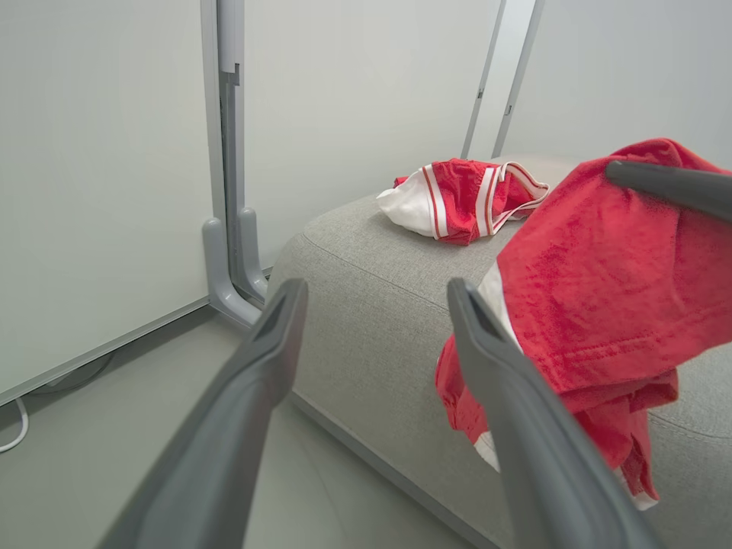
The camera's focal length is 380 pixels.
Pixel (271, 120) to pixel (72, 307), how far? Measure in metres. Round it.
Estimated: 0.45 m.
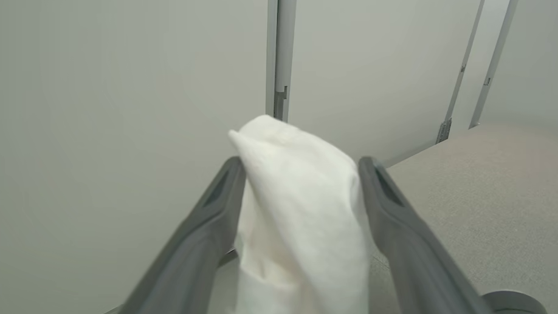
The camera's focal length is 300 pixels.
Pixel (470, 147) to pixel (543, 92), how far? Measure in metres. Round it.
Estimated: 0.66 m.
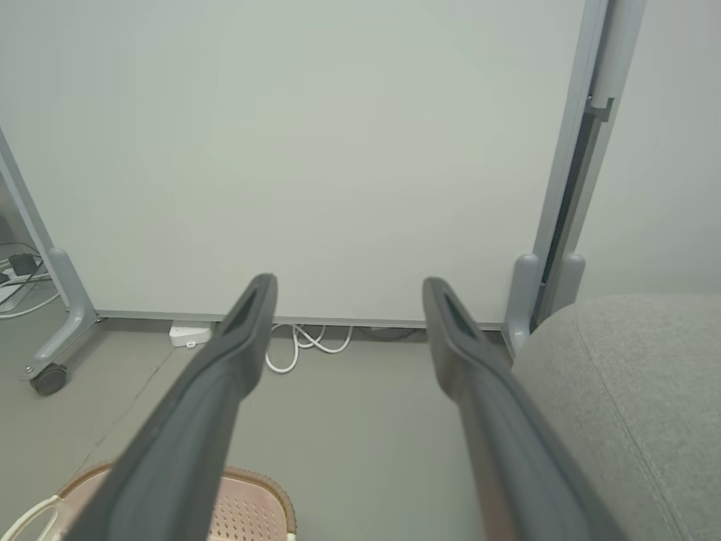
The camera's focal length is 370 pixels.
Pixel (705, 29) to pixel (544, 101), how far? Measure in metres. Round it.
Estimated: 0.21 m.
